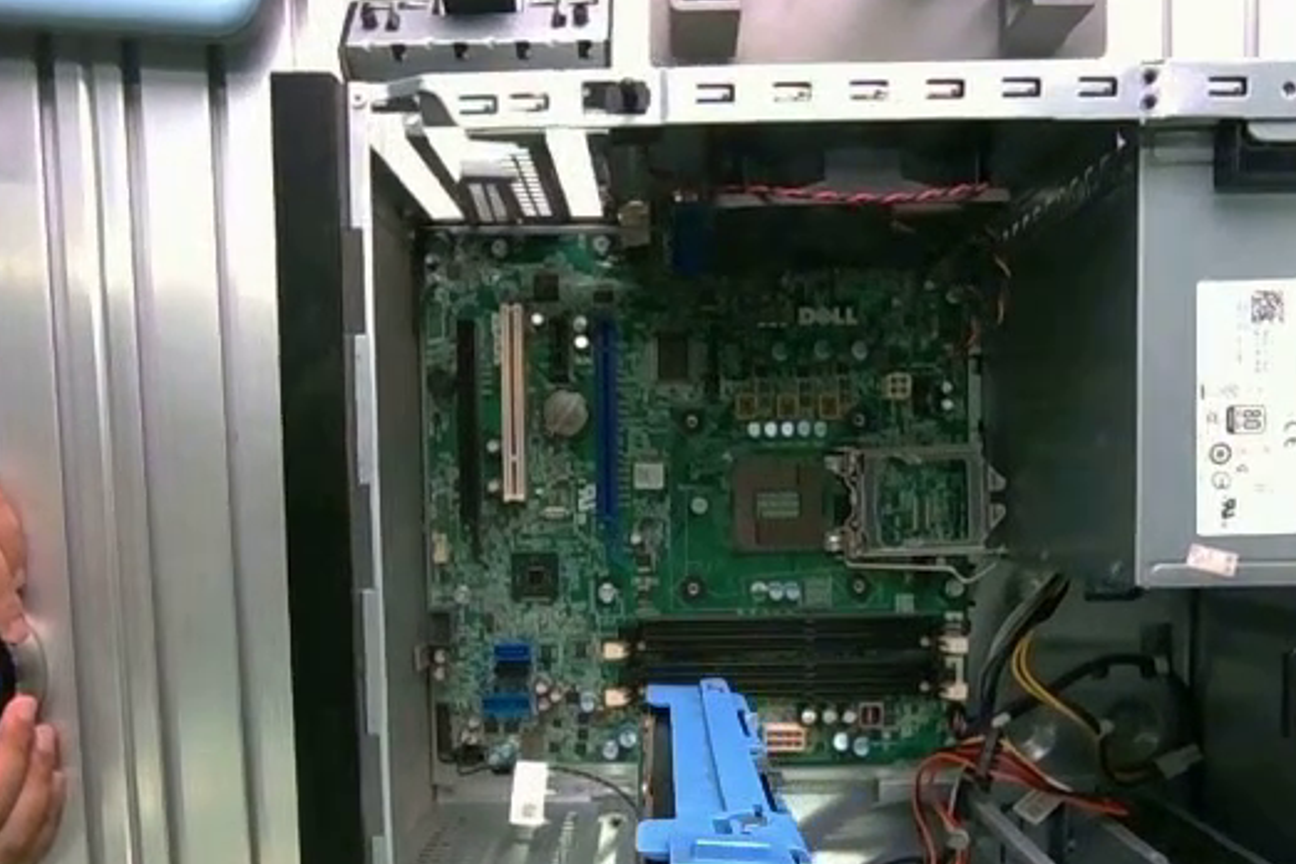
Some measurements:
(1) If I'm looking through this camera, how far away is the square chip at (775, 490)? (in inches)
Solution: Roughly 17.3 in.
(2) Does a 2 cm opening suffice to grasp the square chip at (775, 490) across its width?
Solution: No.
